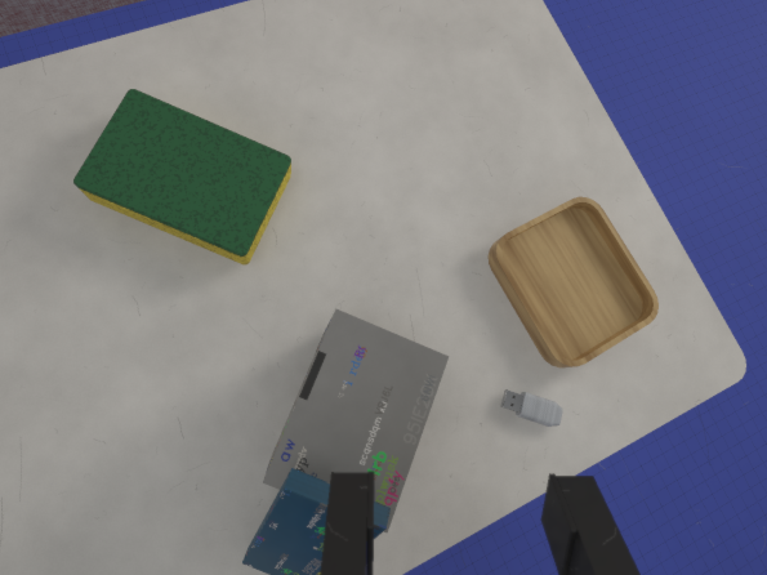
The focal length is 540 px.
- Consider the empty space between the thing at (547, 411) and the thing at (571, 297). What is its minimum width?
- 2.4 centimetres
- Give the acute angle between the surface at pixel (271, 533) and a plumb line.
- 29°
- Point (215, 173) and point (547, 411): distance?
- 26.7 centimetres
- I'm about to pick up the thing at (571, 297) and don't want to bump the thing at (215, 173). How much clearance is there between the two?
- 15.2 centimetres
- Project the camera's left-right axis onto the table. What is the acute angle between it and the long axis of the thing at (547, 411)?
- 17°
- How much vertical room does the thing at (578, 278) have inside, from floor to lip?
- 1.2 centimetres
